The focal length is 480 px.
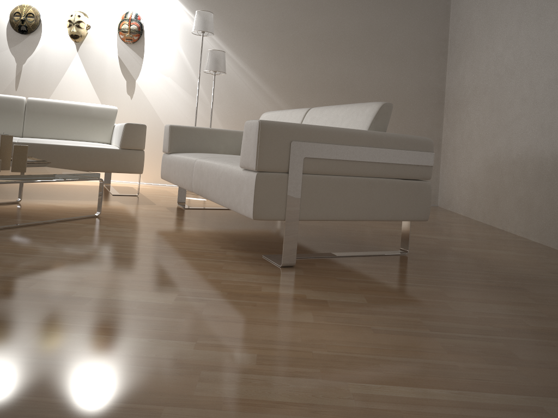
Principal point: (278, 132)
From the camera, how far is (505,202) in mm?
3471

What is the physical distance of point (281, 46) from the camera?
4924mm

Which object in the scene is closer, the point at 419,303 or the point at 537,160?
the point at 419,303

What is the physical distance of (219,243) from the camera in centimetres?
227

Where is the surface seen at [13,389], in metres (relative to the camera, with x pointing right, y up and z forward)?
(-0.48, -0.47, 0.86)

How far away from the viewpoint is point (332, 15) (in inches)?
194

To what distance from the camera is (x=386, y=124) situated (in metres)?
2.31

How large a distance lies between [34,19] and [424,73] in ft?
13.3

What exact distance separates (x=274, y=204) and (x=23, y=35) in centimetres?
421

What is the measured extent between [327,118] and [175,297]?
1465 mm

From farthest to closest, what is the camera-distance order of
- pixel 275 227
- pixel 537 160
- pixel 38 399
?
1. pixel 537 160
2. pixel 275 227
3. pixel 38 399

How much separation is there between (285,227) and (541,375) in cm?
100

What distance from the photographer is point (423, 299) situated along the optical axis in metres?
1.61

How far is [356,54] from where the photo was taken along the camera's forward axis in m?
4.93

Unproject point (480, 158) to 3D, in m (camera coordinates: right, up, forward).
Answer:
(1.67, -0.21, 3.95)

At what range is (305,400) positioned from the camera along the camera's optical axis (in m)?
0.90

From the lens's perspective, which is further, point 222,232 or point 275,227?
point 275,227

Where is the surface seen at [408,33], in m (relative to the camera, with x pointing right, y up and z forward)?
(1.34, 1.03, 4.93)

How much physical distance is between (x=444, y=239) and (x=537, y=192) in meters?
0.73

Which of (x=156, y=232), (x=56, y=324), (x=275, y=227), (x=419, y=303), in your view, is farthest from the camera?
(x=275, y=227)

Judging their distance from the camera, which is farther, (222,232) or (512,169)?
(512,169)

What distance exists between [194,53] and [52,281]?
3.65m

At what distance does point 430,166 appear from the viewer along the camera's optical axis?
2.21 m
